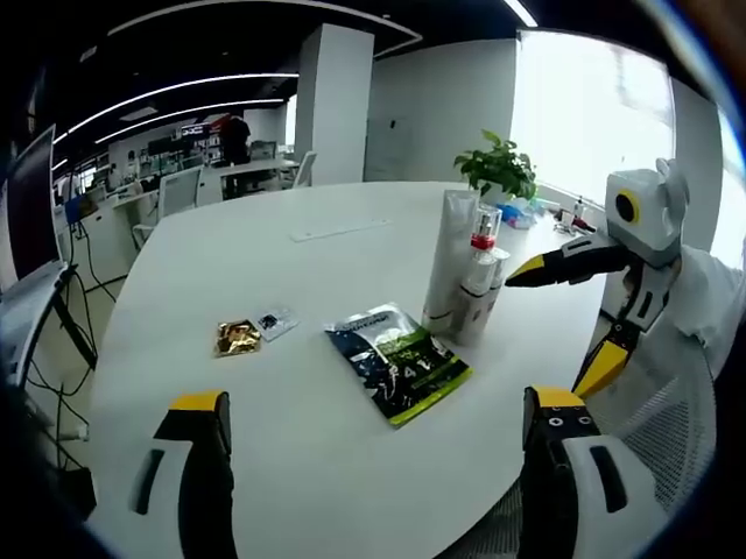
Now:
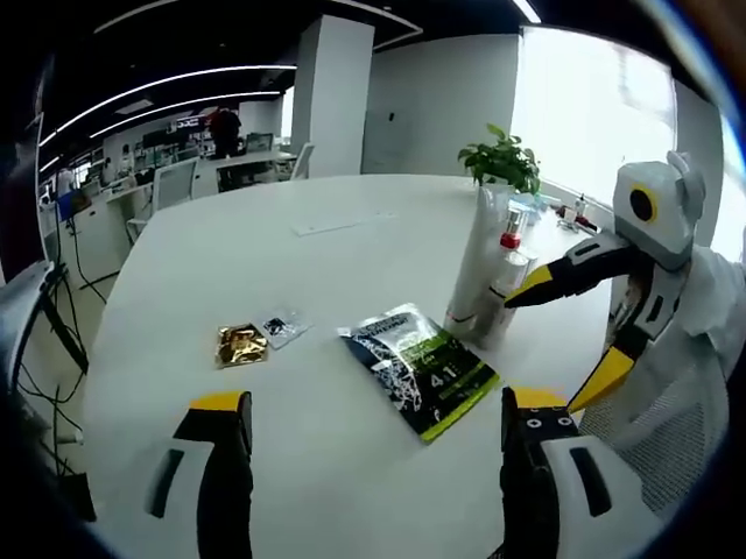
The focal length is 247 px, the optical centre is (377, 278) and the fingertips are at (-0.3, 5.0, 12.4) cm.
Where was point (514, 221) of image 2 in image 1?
[486, 224]
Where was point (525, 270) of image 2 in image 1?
[495, 269]
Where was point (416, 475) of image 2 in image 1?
[384, 457]
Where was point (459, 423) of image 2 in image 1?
[429, 411]
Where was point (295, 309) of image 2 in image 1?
[287, 306]
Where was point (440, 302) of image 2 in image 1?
[420, 301]
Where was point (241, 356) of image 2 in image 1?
[237, 347]
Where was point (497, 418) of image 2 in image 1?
[471, 410]
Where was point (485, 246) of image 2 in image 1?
[453, 247]
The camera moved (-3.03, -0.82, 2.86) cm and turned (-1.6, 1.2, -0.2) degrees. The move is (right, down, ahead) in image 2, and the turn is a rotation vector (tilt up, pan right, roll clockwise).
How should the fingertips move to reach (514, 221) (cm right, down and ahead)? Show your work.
In image 1: (486, 224)
Lens distortion: too large to triangulate
Depth ≈ 24.5 cm
Right of the camera ≈ 15.6 cm
Down from the camera ≈ -6.5 cm
From the fingertips = (right, down, depth) − fingertips = (15.6, -6.5, 24.5) − (-0.3, 5.0, 12.4) = (15.9, -11.5, 12.1) cm
Between the fingers? no
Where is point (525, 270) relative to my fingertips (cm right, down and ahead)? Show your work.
In image 1: (495, 269)
Lens distortion: too large to triangulate
Depth ≈ 22.6 cm
Right of the camera ≈ 15.5 cm
Down from the camera ≈ -0.8 cm
From the fingertips = (right, down, depth) − fingertips = (15.5, -0.8, 22.6) − (-0.3, 5.0, 12.4) = (15.8, -5.8, 10.2) cm
Between the fingers? no
